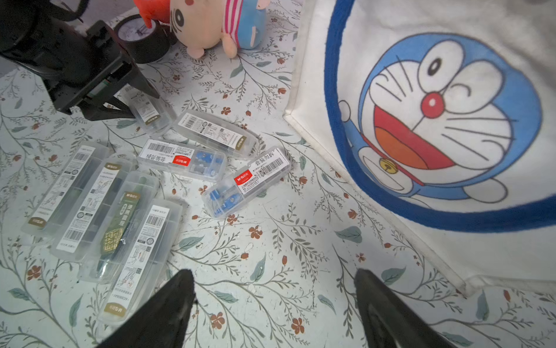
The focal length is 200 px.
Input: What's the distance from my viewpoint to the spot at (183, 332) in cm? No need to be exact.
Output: roughly 9 cm
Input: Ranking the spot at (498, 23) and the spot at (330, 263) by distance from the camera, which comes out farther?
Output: the spot at (330, 263)
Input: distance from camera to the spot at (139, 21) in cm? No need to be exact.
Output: roughly 38 cm
